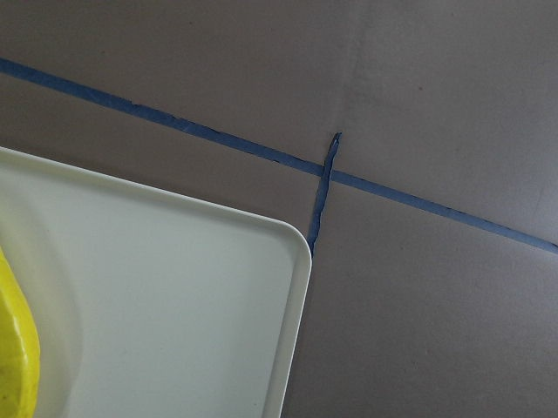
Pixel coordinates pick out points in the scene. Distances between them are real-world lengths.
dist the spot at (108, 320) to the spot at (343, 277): 19.2 centimeters.
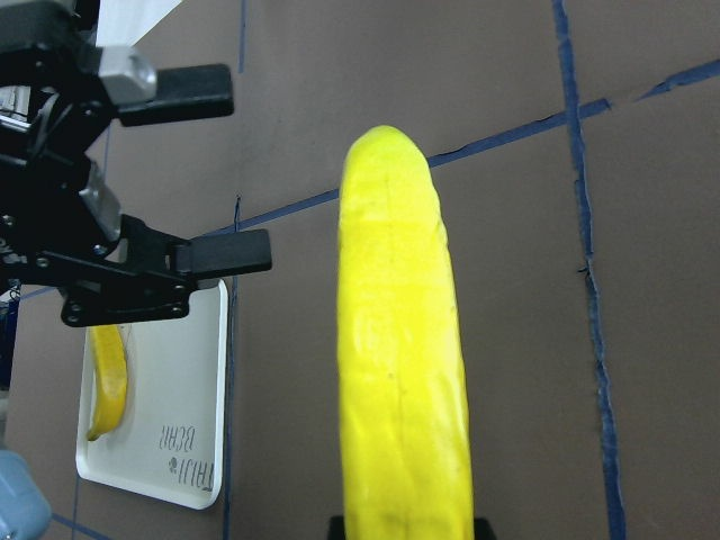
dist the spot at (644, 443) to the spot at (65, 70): 35.0 centimeters.
